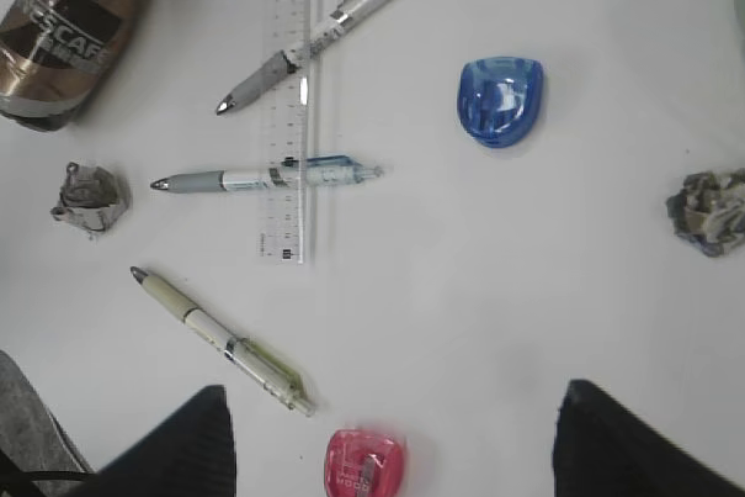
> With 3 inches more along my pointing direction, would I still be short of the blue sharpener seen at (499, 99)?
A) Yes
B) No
A
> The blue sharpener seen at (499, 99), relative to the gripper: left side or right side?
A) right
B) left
A
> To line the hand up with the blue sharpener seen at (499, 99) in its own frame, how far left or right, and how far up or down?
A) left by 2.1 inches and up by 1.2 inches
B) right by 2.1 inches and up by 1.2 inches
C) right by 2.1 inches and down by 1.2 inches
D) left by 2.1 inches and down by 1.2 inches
B
